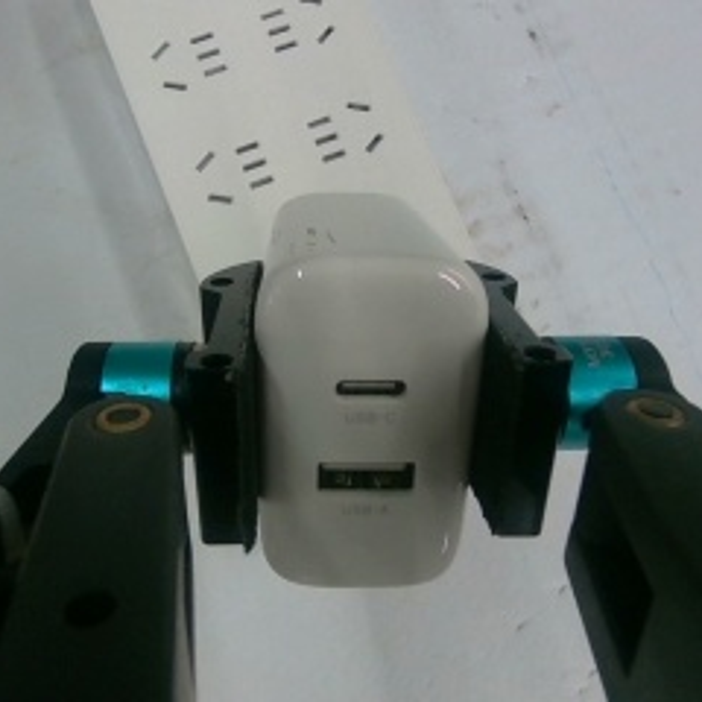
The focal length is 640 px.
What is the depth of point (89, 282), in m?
0.23
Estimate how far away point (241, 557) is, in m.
0.21
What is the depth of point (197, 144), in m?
0.21
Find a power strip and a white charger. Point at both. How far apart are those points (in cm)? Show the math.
Power strip: at (267, 100), depth: about 20.9 cm
White charger: at (372, 299), depth: about 8.6 cm
Offset across the image: about 7.8 cm
Depth offset = 20.9 - 8.6 = 12.3 cm
Straight-line distance = sqrt(offset across the image^2 + depth offset^2) = sqrt(7.8^2 + 12.3^2) = 14.6 cm
